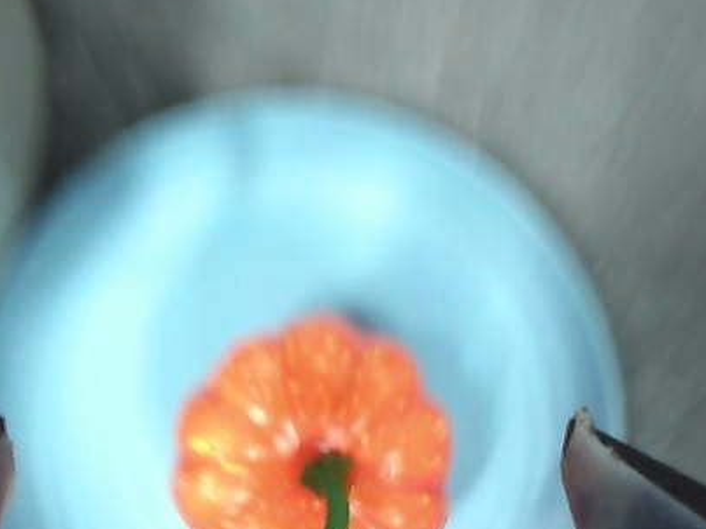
[request] distance gripper fingertips→the blue plate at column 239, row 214 (inches)? No need to be exact. Spell it out.
[reply] Six inches.
